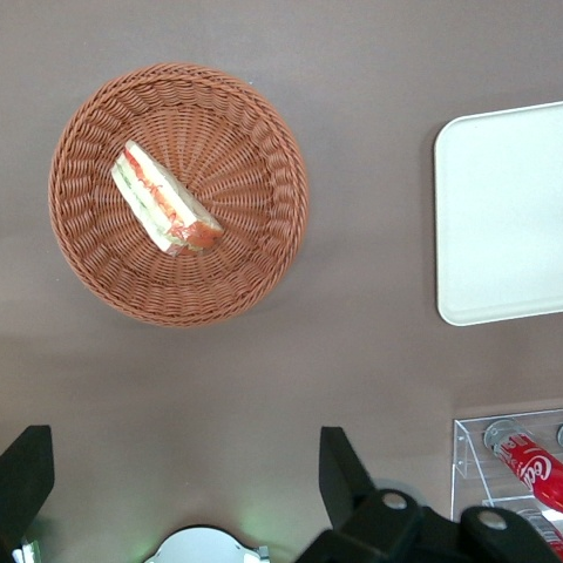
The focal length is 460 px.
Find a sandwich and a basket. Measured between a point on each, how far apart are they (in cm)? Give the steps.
Sandwich: pixel (162, 199), depth ≈ 46.2 cm
Basket: pixel (97, 270), depth ≈ 54.8 cm
Difference across the image ≈ 11.2 cm
Depth difference = 54.8 − 46.2 = 8.6 cm
Straight-line distance = √(difference across the image² + depth difference²) = √(11.2² + 8.6²) = 14.1 cm
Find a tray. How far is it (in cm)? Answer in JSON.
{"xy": [519, 211], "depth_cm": 56.8}
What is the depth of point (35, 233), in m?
0.574
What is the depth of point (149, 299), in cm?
56.3
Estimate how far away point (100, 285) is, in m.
0.540
